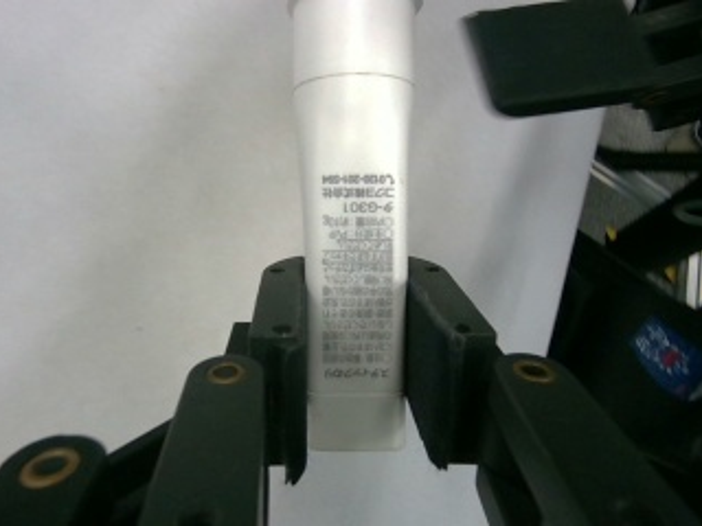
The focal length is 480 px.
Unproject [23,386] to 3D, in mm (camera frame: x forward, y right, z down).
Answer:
(129, -95, 36)

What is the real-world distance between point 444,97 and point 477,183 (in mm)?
45

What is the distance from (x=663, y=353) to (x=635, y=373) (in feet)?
0.076

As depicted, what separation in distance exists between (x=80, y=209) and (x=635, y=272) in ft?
1.151

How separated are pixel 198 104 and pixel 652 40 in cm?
14.4

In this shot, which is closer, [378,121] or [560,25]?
[378,121]

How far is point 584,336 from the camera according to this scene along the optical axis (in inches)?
12.92

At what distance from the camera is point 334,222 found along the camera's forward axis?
0.264 ft

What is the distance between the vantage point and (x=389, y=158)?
0.264ft

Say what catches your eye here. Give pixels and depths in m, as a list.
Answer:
- white tube [354,218]: 0.080 m

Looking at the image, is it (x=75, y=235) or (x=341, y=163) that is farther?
(x=75, y=235)

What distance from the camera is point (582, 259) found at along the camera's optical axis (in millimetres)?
359

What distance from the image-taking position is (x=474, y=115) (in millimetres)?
233

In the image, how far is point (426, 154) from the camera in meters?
0.213

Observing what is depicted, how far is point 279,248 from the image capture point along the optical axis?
0.173 m

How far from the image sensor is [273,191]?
17.9 cm

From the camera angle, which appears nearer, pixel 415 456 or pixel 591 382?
pixel 415 456

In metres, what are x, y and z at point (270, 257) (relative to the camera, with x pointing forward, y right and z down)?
(0.170, -0.029, -0.002)
